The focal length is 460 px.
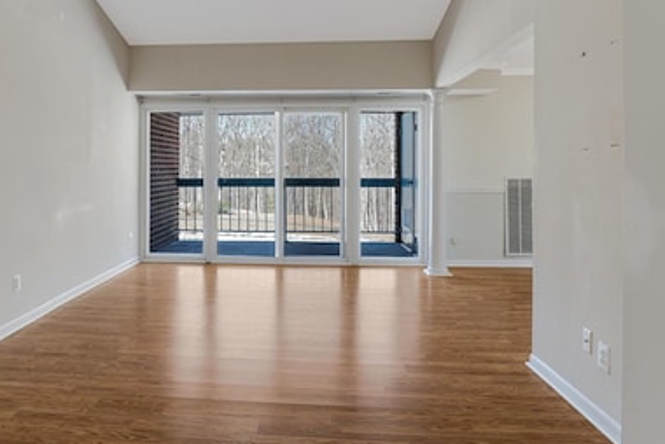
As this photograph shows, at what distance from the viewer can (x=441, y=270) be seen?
5.76m

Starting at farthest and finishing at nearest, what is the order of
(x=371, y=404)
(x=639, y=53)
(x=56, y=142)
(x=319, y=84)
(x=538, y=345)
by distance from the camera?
(x=319, y=84) → (x=56, y=142) → (x=538, y=345) → (x=371, y=404) → (x=639, y=53)

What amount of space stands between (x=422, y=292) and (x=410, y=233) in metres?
1.52

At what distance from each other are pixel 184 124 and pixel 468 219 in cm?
391

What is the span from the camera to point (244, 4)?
4443 mm

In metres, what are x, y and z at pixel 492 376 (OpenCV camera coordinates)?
(0.92, 0.90, 3.01)

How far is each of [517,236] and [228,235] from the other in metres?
3.71

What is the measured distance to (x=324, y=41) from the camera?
5207 millimetres

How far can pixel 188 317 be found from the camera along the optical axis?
382 centimetres

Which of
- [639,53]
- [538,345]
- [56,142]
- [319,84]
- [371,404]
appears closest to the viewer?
[639,53]

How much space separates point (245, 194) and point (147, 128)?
157 cm

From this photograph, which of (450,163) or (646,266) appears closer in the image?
(646,266)

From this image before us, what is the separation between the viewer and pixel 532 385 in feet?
9.59

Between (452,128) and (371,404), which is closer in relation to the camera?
(371,404)

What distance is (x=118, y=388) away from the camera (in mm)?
2538

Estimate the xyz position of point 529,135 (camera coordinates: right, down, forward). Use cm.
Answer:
(242, -113, 605)

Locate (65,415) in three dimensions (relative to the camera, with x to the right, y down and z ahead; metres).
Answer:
(-1.34, 0.96, 2.25)

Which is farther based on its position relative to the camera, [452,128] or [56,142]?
[452,128]

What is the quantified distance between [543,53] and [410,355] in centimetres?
209

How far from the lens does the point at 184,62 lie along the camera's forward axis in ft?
17.0

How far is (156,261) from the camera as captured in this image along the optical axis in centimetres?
589

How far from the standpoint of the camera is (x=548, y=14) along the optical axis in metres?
2.74

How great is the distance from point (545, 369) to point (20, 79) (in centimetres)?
411
